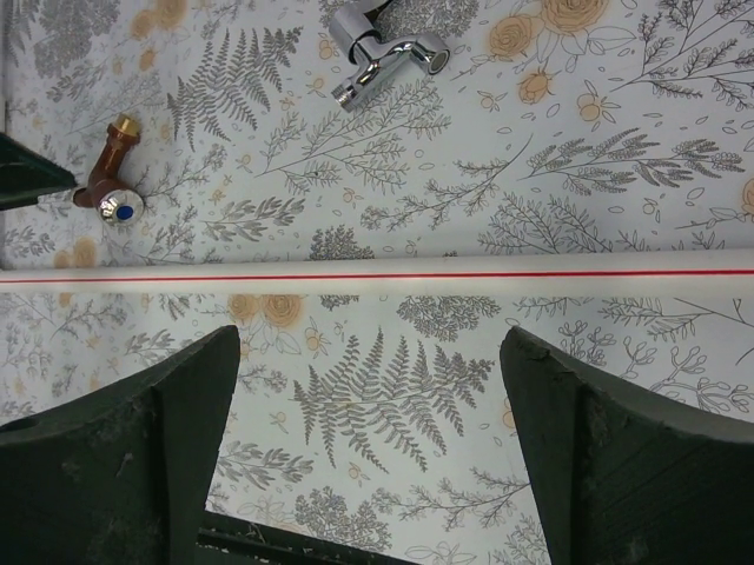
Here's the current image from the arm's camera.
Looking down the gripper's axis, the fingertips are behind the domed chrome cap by twenty-four centimetres.
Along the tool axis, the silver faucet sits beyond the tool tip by twenty-five centimetres.
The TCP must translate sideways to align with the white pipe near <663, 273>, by fifteen centimetres to the right.
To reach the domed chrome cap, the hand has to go left.
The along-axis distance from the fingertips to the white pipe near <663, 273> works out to seven centimetres.
